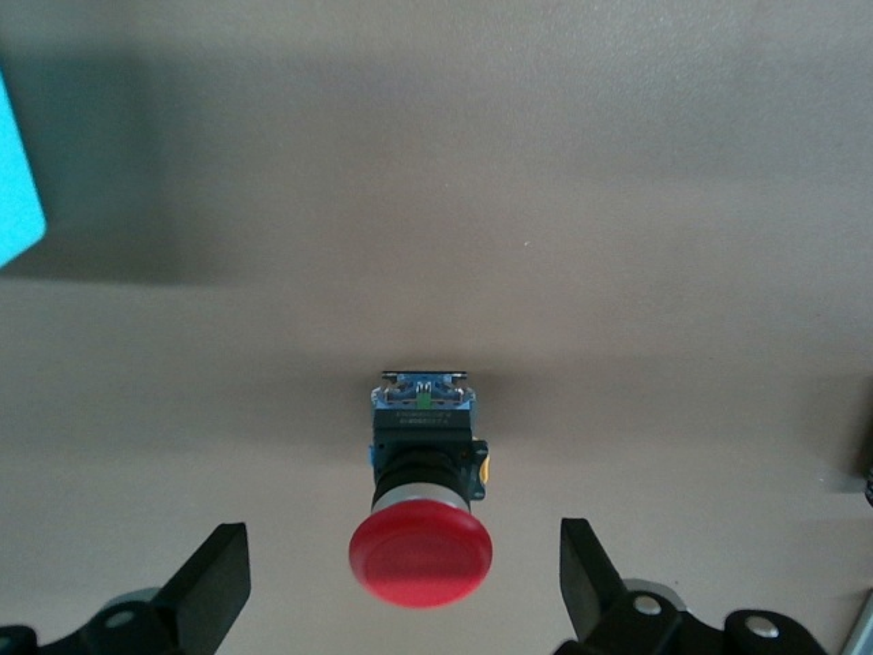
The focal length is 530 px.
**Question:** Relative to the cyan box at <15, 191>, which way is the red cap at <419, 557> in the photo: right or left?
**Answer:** right

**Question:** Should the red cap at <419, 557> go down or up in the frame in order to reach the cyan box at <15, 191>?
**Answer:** up

